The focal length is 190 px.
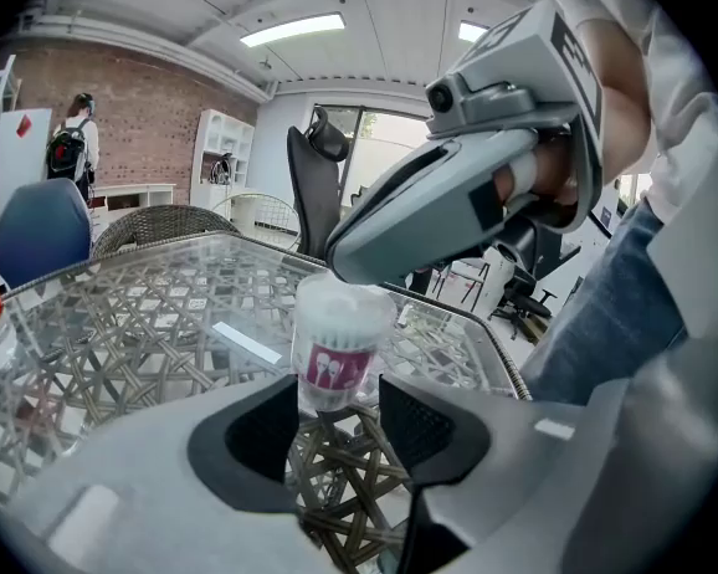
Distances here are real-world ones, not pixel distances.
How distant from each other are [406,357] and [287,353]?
131 millimetres

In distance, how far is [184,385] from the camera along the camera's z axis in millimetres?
96

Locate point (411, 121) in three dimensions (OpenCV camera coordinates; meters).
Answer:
(0.949, -2.772, 2.464)

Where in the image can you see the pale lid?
(342, 303)

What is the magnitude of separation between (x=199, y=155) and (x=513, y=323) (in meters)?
5.283

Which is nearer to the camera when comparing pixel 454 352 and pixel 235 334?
pixel 235 334

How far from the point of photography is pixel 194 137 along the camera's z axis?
171.3 centimetres

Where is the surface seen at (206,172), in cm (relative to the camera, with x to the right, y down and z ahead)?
(-241.7, -187.3, 213.1)

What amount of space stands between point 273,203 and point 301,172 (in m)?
3.197

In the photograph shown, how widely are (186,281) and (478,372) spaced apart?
40.9 centimetres

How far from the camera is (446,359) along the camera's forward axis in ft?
0.710

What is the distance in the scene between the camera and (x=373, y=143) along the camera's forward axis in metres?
2.731

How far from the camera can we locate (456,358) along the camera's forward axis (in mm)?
222

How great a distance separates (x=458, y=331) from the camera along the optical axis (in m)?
0.278

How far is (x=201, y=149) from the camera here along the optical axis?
1827mm

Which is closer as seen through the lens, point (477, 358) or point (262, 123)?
point (477, 358)

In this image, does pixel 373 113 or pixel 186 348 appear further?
pixel 373 113

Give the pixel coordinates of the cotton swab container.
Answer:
(334,354)

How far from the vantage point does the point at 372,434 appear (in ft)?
0.385
